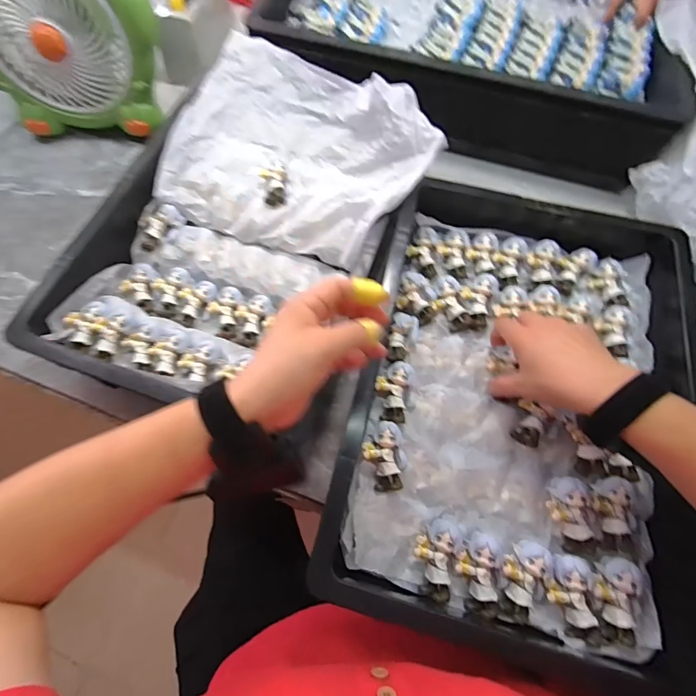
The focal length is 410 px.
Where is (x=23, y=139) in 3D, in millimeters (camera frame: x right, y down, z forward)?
(-517, -331, 604)

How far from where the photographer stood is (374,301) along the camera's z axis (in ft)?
1.01

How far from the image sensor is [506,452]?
1.366 feet

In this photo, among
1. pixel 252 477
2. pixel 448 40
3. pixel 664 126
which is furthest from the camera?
pixel 448 40

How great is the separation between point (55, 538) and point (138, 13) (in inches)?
22.91

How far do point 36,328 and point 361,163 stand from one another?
1.325 ft

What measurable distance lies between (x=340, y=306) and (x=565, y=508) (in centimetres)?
27.5

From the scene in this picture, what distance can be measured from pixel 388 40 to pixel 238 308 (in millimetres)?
480

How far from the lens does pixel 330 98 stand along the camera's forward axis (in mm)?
521

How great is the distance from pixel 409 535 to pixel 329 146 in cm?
45.4

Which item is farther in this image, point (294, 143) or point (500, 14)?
point (500, 14)

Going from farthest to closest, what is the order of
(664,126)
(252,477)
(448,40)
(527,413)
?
(448,40), (664,126), (527,413), (252,477)

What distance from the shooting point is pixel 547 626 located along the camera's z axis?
0.35 meters

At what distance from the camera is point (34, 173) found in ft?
1.90

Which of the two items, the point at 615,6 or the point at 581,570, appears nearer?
the point at 581,570

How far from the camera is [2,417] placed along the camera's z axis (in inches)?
60.71

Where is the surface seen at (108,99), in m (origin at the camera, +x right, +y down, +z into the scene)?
(-0.347, -0.357, 0.557)

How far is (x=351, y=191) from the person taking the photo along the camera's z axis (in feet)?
1.58

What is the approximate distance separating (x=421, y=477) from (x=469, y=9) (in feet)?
2.27

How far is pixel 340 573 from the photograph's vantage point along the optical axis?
365 millimetres

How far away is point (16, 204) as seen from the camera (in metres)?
0.55

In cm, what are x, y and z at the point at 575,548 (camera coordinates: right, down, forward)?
(19.5, 17.5, 38.0)
